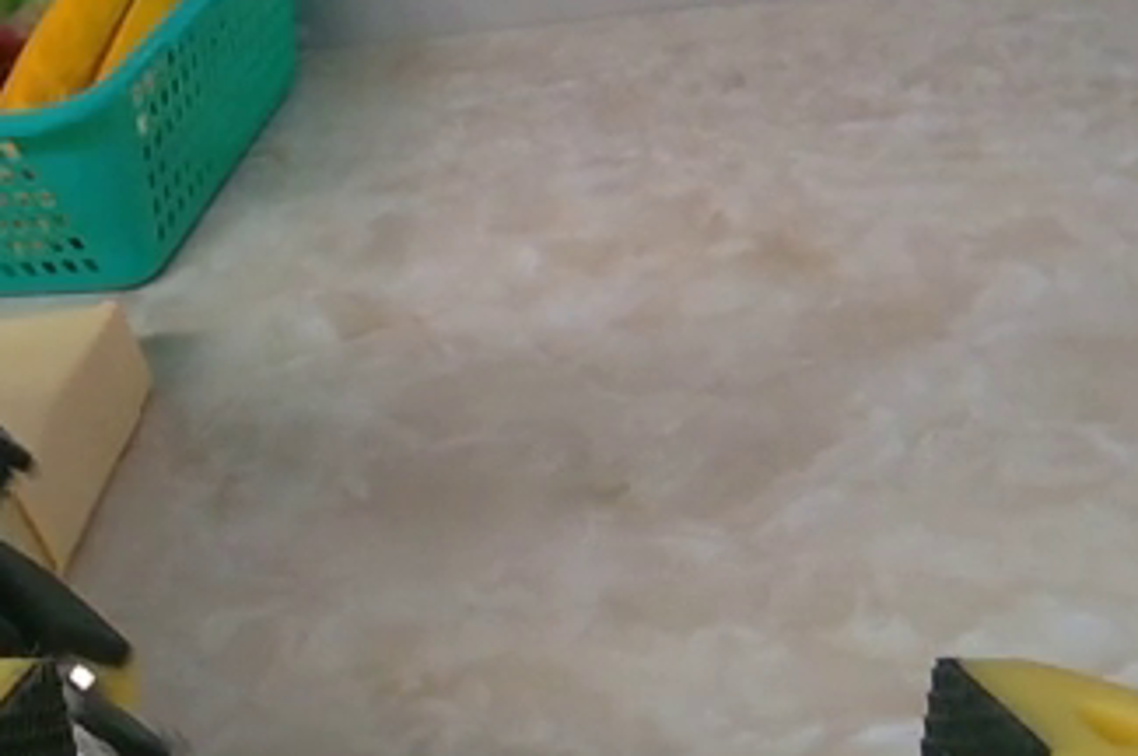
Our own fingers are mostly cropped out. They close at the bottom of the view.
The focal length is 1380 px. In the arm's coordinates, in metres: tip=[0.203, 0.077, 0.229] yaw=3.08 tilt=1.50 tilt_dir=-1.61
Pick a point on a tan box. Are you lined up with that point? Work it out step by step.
Tan box: at (57, 376)
Spot straight below the gripper: below the picture
Offset right in the picture ≈ -0.193 m
Offset up in the picture ≈ 0.318 m
Picture right, in the arm's axes = (cos(yaw), sin(yaw)) = (cos(3.08), sin(3.08)) = (-0.998, 0.062)
Picture up, in the arm's axes = (-sin(yaw), cos(yaw)) = (-0.062, -0.998)
Move = offset right · picture right + offset up · picture up = -0.193 · (-0.998, 0.062) + 0.318 · (-0.062, -0.998) = (0.173, -0.329) m
Target = tip + move = (0.203, 0.077) + (0.173, -0.329) = (0.376, -0.252) m
Distance to move = √(0.173² + (-0.329)²) = 0.372 m
Lined up (within 0.02 m)? 0.372 ≥ 0.02, so no
